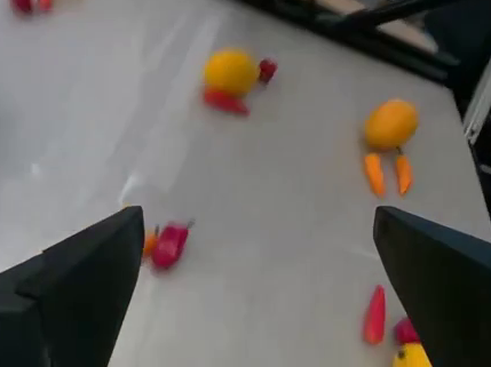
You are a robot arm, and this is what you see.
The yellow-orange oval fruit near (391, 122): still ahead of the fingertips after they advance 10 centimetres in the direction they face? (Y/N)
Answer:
Y
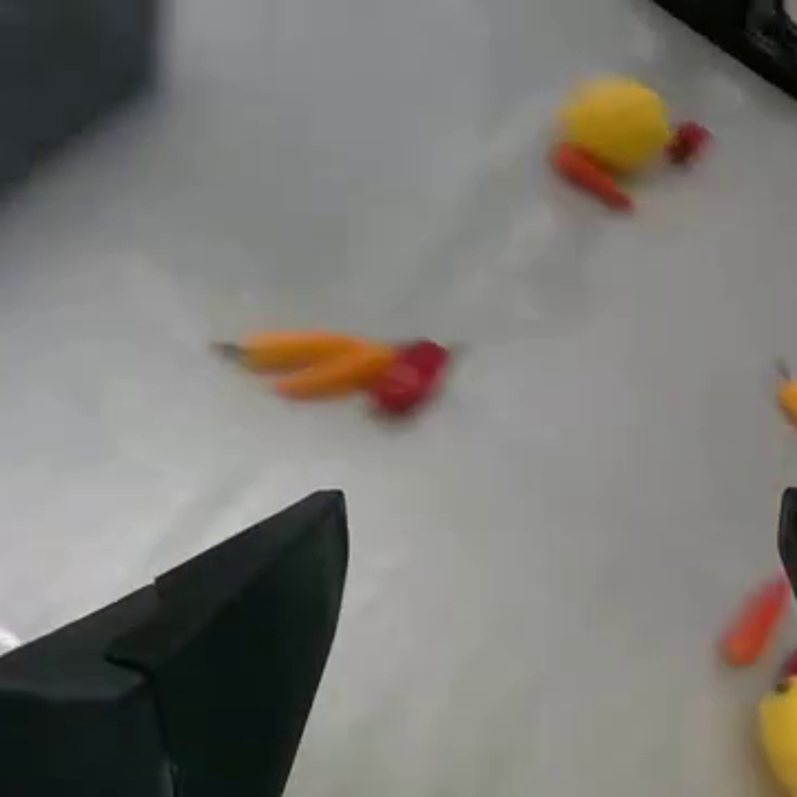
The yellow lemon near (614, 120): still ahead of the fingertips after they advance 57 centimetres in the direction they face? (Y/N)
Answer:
N
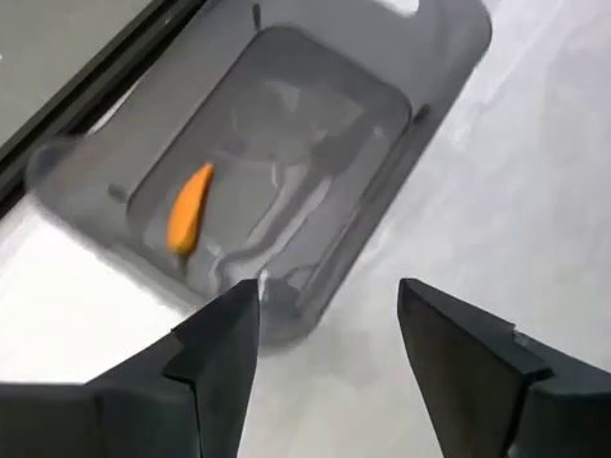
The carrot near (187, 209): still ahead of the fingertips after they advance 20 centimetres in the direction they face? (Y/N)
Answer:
N
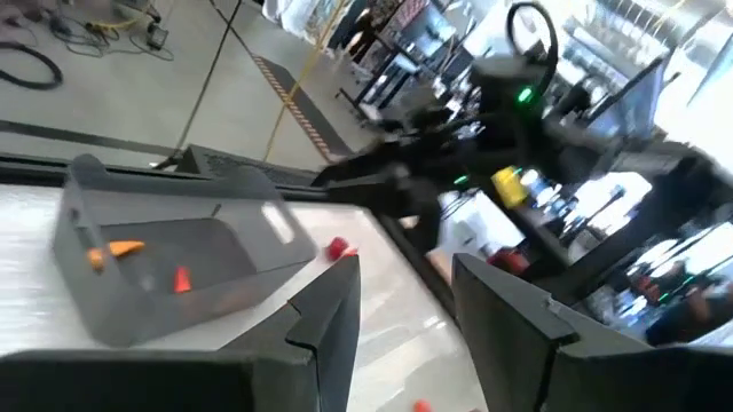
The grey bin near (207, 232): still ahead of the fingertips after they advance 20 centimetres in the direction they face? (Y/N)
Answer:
Y
